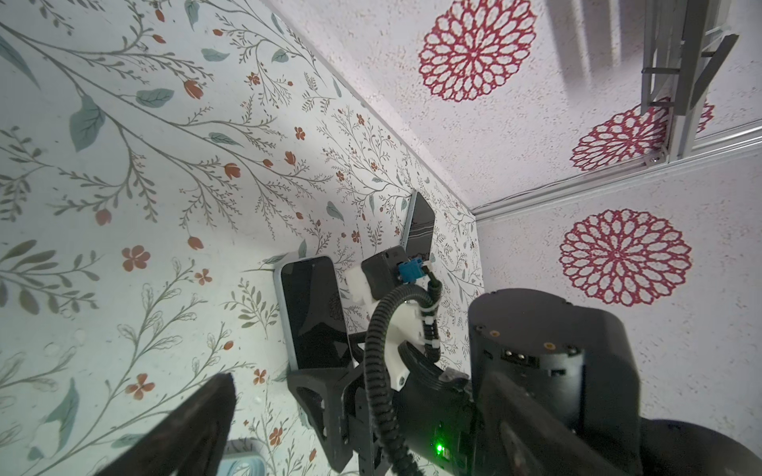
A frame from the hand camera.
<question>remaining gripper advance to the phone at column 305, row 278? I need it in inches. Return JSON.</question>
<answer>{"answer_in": 6.6}</answer>
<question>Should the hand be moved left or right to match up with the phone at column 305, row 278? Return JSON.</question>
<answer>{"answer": "left"}</answer>
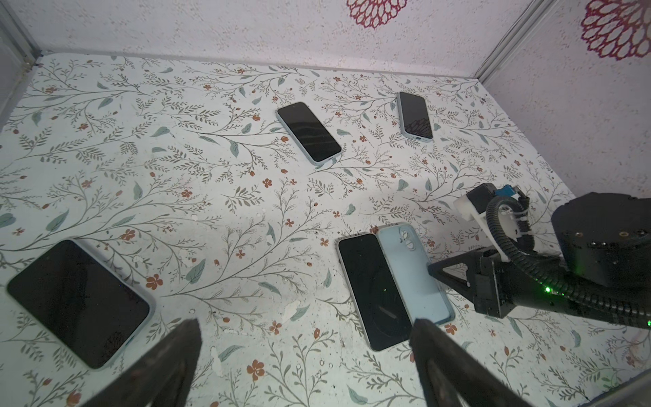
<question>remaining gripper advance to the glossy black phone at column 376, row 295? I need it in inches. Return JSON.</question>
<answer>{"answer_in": 6.9}</answer>
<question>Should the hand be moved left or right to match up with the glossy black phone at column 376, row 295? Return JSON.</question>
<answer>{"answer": "right"}</answer>
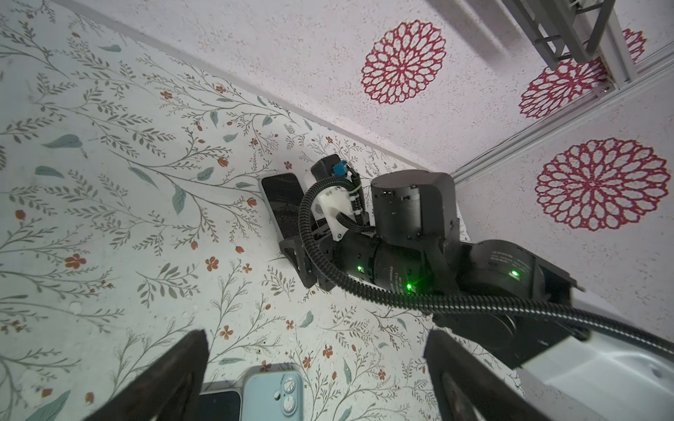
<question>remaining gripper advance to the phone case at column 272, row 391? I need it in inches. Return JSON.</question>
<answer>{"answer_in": 3.9}</answer>
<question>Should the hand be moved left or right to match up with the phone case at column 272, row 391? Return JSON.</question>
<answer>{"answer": "left"}</answer>
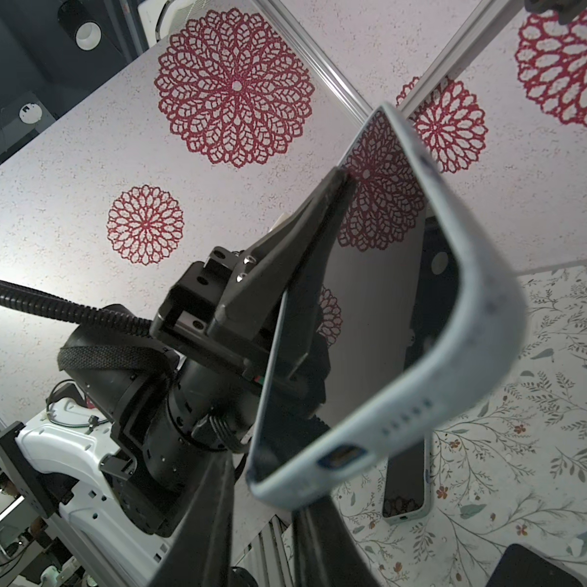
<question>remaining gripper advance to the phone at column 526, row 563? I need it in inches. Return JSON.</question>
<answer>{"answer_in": 3.8}</answer>
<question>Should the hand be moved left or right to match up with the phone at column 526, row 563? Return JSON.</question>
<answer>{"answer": "right"}</answer>
